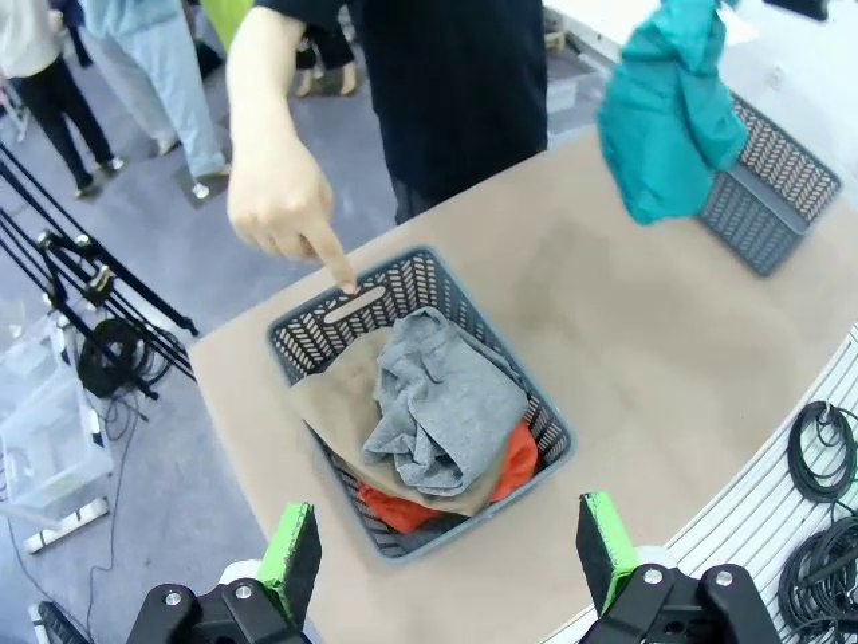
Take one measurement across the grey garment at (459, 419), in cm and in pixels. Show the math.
Actual span ≈ 14.1 cm
Opposite edges: (378, 373), (505, 445)
Span in pixels = √((505 - 378)² + (445 - 373)²) = 146 px
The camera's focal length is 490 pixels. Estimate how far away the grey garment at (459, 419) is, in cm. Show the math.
Depth = focal length × actual span / span in pixels = 490 × 14.1 / 146 = 47.3 cm
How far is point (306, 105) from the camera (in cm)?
232.5
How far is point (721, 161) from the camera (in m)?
0.323
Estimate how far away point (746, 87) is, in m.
1.584
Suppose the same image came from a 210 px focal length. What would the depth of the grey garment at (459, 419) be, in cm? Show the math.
Depth = focal length × actual span / span in pixels = 210 × 14.1 / 146 = 20.3 cm
